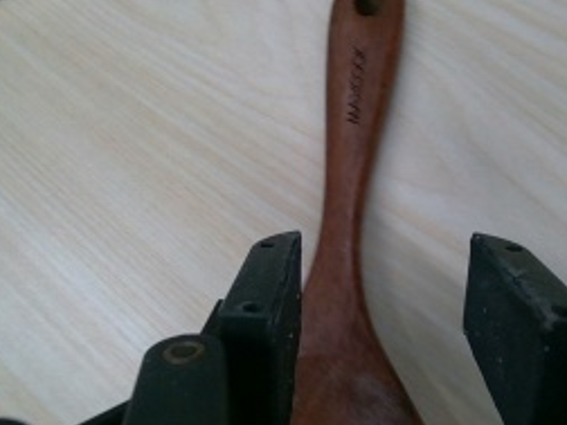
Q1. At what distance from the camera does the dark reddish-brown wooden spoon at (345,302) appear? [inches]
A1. Roughly 5in.

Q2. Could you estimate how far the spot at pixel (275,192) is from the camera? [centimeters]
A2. It's about 16cm away.

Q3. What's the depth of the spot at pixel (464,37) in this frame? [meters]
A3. That's 0.16m.

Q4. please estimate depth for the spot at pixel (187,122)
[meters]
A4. 0.17m from the camera.

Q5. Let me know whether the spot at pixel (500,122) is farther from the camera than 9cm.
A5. yes

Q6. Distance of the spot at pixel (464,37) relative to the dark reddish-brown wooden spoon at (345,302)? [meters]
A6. I get 0.10m.

